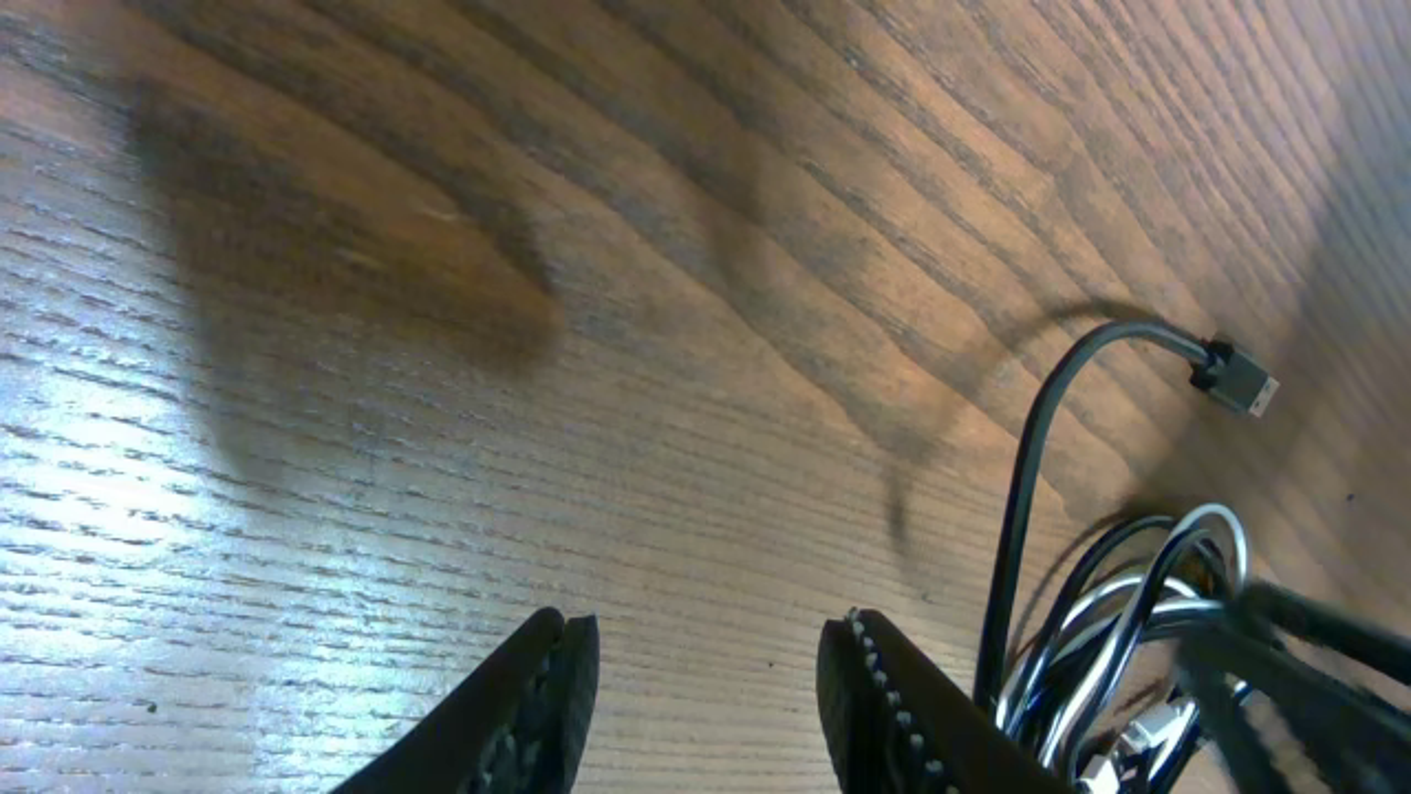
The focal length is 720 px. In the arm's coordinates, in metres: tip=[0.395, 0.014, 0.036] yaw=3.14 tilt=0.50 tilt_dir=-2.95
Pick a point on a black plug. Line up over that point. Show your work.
Black plug: at (1231, 378)
Spot straight below the gripper: (589, 499)
Gap right in the image ≈ 0.198 m
Gap up in the image ≈ -0.004 m
Image right, in the arm's axes = (cos(yaw), sin(yaw)) = (cos(3.14), sin(3.14)) = (-1.000, 0.002)
Image up, in the arm's axes = (-sin(yaw), cos(yaw)) = (-0.002, -1.000)
Move = gap right × image right + gap up × image up = 0.198 × (-1.000, 0.002) + (-0.004) × (-0.002, -1.000) = (-0.198, 0.004) m
Target = tip + move = (0.395, 0.014) + (-0.198, 0.004) = (0.197, 0.018) m
Length of the move = √((-0.198)² + 0.004²) = 0.198 m
Already lined up (within 0.02 m)? 0.198 ≥ 0.02, so no
